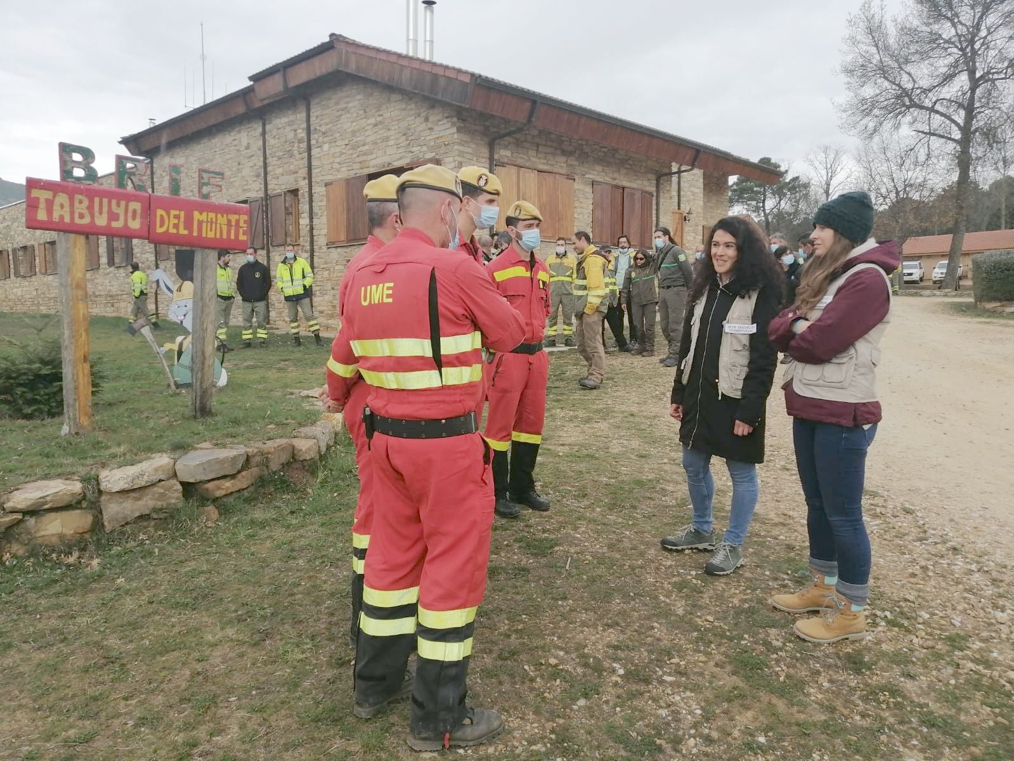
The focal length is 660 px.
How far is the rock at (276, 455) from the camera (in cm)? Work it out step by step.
Opposite edges: (276, 439), (276, 471)
Real size ≈ 22.9 cm
Size in the image = 471 - 439 = 32 px
Depth = focal length × real size / size in the image = 660 × 22.9 / 32 = 472.3 cm
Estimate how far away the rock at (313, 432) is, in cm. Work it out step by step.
Opposite edges: (297, 429), (328, 449)
Real size ≈ 29.0 cm
Size in the image = √((328 - 297)² + (449 - 429)²) = 37 px
Depth = focal length × real size / size in the image = 660 × 29.0 / 37 = 517.3 cm
